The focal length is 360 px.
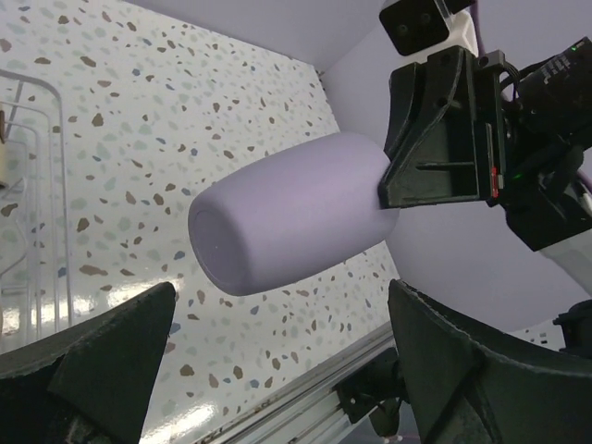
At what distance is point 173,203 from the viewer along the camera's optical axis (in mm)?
542

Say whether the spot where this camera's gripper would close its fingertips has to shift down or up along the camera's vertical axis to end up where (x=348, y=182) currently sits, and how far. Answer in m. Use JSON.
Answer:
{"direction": "up", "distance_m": 0.046}

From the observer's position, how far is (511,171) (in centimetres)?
29.8

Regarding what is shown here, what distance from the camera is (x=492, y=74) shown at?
9.17 inches

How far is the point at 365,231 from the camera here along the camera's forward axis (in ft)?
0.645

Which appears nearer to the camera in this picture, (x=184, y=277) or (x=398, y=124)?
(x=398, y=124)

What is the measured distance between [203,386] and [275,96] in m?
0.624

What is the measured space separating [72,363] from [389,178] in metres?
0.164

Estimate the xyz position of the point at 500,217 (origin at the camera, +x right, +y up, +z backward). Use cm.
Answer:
(43.6, 1.6, -78.5)

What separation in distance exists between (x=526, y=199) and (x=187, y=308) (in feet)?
1.380

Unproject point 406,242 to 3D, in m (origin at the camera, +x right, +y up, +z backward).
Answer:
(0.270, -0.046, -0.932)

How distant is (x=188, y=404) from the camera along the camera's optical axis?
44.7 cm

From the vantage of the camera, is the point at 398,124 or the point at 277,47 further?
the point at 277,47

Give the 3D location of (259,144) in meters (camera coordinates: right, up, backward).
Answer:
(-0.086, 0.162, -0.728)

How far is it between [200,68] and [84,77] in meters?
0.228

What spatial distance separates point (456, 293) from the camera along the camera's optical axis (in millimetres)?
860

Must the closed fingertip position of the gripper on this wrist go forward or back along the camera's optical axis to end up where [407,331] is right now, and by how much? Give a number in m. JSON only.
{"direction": "back", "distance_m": 0.029}

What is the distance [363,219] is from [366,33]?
0.935m

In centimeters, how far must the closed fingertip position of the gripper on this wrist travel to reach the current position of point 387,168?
9.8

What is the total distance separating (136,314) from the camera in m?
0.114

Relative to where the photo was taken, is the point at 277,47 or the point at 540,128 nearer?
the point at 540,128

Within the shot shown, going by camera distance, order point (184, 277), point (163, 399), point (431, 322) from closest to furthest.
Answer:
1. point (431, 322)
2. point (163, 399)
3. point (184, 277)

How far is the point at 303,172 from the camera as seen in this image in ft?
0.582

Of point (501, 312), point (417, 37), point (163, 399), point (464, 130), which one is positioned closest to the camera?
point (464, 130)

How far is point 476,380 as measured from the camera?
7.3cm

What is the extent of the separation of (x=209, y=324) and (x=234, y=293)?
0.364m

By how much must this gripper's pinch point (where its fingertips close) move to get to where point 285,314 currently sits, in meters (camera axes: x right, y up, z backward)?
(-0.020, -0.127, -0.460)
